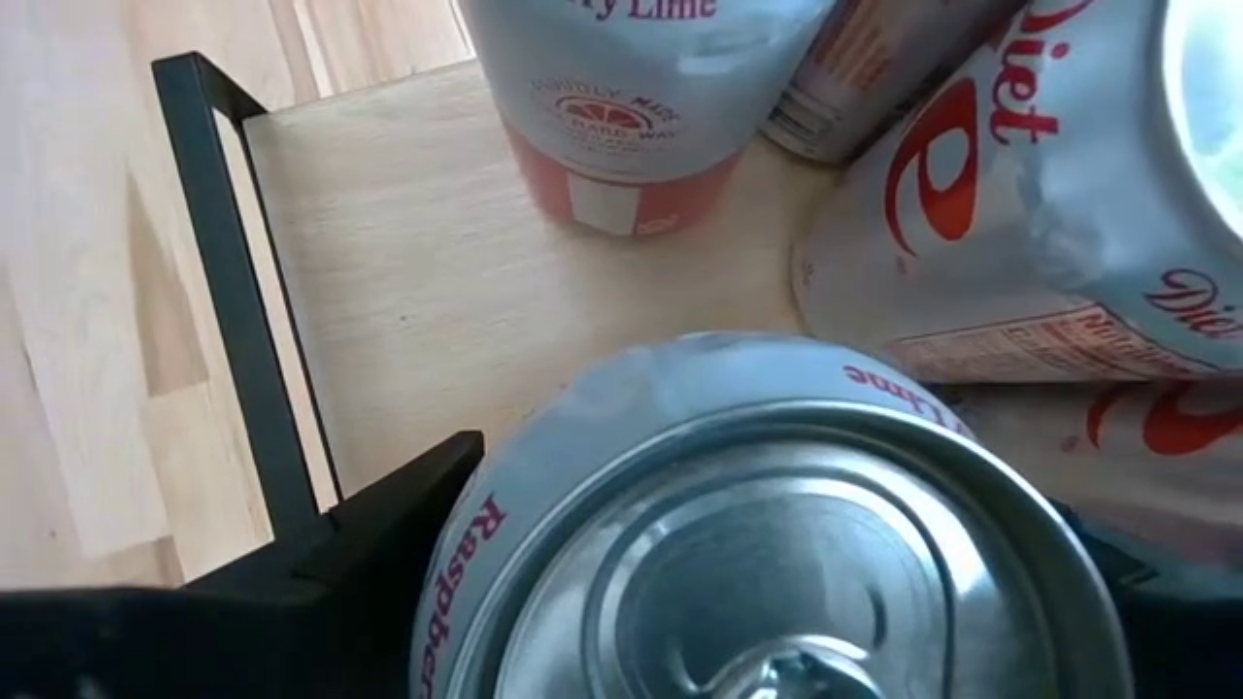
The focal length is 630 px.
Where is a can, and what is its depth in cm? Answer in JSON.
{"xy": [890, 47], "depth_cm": 12.6}
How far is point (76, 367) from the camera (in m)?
0.316
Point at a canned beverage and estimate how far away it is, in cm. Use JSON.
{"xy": [740, 532], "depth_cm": 6.1}
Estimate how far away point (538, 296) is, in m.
0.185
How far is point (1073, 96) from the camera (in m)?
0.077
